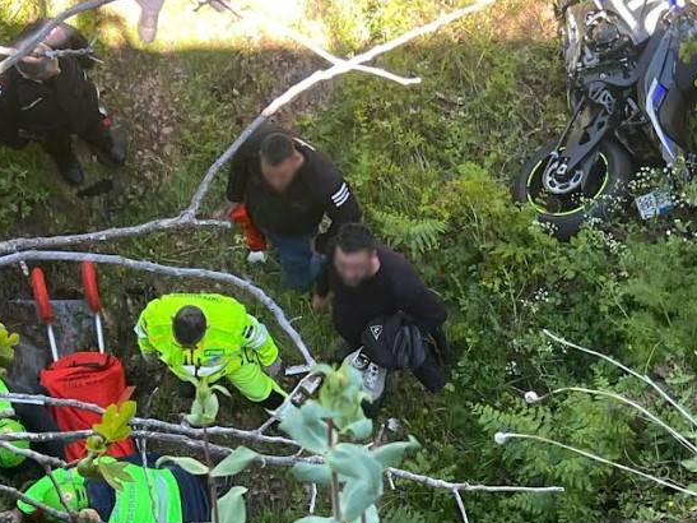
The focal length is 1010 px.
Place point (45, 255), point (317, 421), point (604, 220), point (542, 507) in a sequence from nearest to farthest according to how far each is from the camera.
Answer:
1. point (317, 421)
2. point (45, 255)
3. point (542, 507)
4. point (604, 220)

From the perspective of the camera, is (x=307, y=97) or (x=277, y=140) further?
(x=307, y=97)

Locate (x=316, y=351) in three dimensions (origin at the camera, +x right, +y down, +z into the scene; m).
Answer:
(-0.20, 0.58, 6.57)

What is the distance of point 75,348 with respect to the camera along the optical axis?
684 centimetres

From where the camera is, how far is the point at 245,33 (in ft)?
23.0

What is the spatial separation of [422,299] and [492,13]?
90.2 inches

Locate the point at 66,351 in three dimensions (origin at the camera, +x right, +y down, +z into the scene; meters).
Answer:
(-1.87, 0.60, 6.83)

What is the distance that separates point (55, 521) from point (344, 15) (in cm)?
374

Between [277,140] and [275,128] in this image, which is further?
[275,128]

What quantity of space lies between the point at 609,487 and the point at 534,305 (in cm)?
131

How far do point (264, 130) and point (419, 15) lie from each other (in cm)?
152

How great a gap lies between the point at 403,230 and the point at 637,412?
1861mm

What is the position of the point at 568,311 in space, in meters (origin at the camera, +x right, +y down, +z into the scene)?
(1.39, 0.32, 6.29)

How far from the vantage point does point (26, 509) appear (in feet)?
18.0

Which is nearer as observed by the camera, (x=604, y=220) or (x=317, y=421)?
(x=317, y=421)

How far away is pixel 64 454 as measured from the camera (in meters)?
5.66

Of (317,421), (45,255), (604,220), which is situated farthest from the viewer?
(604,220)

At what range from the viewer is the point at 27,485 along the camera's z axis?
570cm

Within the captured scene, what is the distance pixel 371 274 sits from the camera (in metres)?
5.61

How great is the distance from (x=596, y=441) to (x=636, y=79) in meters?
2.39

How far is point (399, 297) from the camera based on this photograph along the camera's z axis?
573 centimetres

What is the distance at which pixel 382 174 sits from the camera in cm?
675

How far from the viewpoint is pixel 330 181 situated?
19.2 ft
